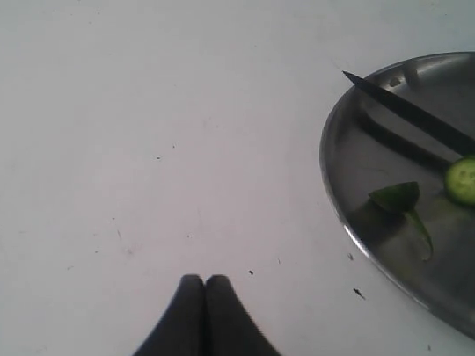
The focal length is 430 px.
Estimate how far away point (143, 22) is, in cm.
43.6
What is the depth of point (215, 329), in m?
0.088
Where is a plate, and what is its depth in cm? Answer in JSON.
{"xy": [360, 164], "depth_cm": 28.5}
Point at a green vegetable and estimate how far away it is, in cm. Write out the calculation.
Location: (463, 176)
Edges: (463, 158), (463, 204)
Size in pixels = 204 - 158 = 46 px
Real size ≈ 2.9 cm
Depth = focal length × real size / size in pixels = 430 × 2.9 / 46 = 27.1 cm
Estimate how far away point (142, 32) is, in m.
0.422
